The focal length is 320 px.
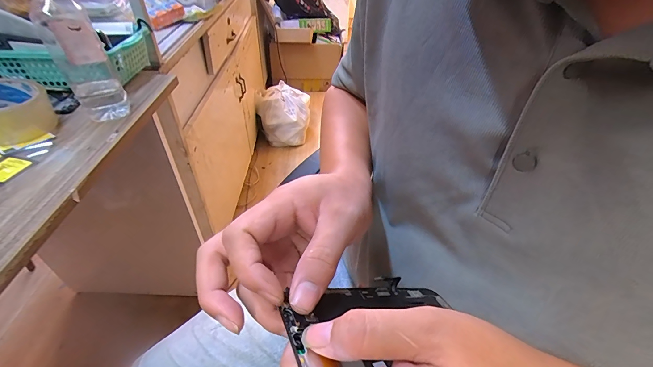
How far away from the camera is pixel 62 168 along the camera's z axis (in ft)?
1.374

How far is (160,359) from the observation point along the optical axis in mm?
430

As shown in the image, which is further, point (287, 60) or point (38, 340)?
point (287, 60)

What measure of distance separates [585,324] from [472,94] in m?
0.153

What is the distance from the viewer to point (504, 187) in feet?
0.672

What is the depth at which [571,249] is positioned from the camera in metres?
0.186

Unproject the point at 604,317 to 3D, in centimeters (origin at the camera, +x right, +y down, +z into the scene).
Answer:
(15.6, 7.5, 18.1)

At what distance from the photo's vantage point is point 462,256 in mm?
264

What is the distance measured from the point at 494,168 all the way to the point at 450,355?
0.403 ft

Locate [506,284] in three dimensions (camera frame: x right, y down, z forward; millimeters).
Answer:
(130, 73, 233)

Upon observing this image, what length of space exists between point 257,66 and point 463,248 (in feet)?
5.262

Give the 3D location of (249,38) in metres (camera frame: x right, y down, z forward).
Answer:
(-0.360, -0.677, 1.503)

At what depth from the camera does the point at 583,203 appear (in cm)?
17.4

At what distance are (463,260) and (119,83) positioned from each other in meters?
0.610

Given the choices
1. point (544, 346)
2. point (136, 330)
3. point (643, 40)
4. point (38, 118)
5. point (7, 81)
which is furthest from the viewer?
point (136, 330)

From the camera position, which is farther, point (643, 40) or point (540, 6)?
point (540, 6)

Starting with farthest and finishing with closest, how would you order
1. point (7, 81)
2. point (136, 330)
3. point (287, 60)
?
point (287, 60) → point (136, 330) → point (7, 81)

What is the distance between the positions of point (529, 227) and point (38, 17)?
593 millimetres

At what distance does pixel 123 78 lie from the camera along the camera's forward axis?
573 millimetres

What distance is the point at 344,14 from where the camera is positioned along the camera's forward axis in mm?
2606

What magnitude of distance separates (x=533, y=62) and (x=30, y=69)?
72.8cm

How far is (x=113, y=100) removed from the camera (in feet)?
1.888
